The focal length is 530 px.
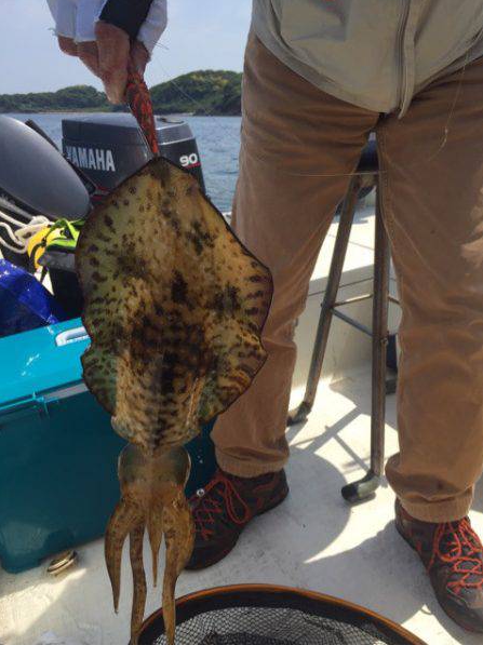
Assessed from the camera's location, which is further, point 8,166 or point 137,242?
point 8,166

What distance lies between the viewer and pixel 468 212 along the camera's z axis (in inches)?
53.7

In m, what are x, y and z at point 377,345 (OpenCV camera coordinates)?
(0.51, 0.08, 1.98)

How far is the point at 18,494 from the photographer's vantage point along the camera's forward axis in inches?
66.1

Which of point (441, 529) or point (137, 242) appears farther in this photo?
point (441, 529)

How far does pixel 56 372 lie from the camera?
5.39 ft

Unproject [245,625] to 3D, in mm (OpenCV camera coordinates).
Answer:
(11, 800, 1414)

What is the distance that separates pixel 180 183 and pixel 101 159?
3.43 m

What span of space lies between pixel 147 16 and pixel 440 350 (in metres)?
1.09

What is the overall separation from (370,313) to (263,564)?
5.04 feet

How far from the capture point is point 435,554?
1633 millimetres

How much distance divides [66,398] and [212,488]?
0.60 meters

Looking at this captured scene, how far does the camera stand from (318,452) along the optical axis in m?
2.32

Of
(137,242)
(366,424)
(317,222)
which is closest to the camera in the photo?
(137,242)

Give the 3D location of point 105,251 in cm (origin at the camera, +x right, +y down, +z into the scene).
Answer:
(-20, -11, 79)

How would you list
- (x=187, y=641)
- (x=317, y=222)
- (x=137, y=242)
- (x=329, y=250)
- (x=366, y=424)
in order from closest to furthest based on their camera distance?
(x=137, y=242), (x=187, y=641), (x=317, y=222), (x=366, y=424), (x=329, y=250)

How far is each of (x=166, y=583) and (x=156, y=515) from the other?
0.42ft

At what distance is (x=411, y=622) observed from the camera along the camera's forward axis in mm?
1576

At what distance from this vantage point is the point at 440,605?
1.60 meters

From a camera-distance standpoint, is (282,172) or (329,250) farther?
(329,250)

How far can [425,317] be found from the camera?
1.50 m

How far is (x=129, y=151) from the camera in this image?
3762 millimetres

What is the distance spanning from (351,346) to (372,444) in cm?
92
